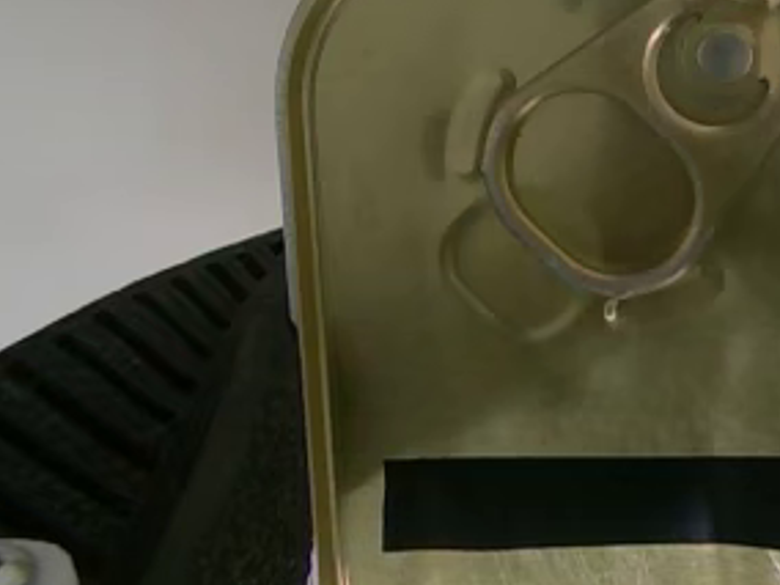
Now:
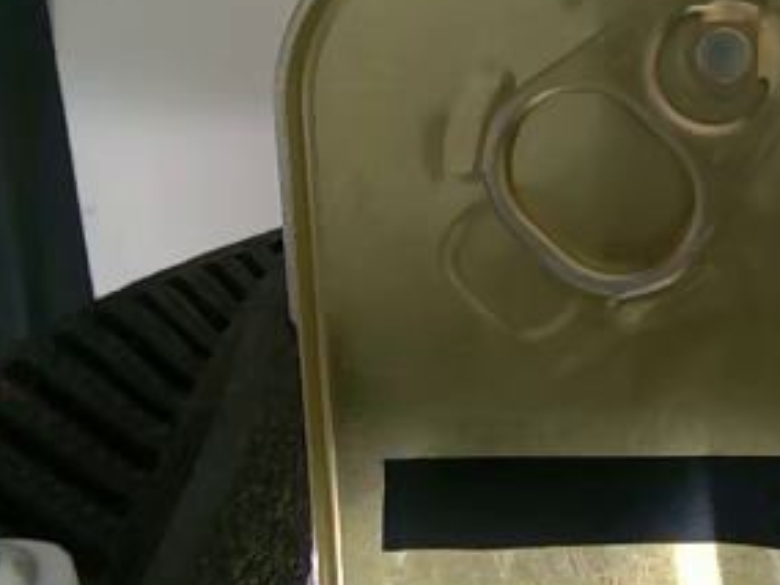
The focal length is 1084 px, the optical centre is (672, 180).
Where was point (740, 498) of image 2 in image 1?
moved
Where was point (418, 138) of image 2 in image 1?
moved
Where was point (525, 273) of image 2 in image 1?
moved
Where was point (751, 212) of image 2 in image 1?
moved
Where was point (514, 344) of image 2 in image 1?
moved
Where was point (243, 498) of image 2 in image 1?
on the gripper
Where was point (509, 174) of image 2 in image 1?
moved
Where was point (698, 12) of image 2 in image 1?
moved
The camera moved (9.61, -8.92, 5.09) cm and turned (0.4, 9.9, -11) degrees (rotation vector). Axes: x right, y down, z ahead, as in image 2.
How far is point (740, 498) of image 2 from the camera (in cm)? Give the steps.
Match in image 1: it moved, so can't triangulate
Estimated depth ~ 10.3 cm
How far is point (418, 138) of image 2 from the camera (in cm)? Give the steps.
Match in image 1: it moved, so can't triangulate
Estimated depth ~ 9.8 cm
